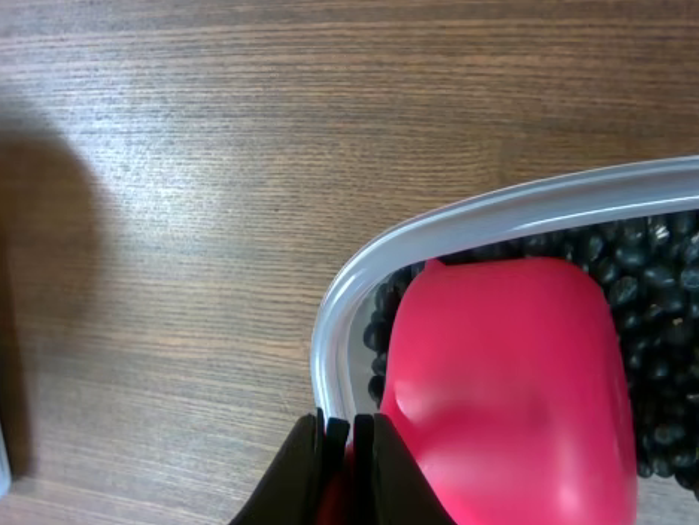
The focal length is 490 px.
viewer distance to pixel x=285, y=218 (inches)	8.3
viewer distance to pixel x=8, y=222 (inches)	9.6
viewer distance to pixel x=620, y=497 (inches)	5.1
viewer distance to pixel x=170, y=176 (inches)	8.7
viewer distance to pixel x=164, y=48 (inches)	8.3
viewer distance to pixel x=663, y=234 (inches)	5.6
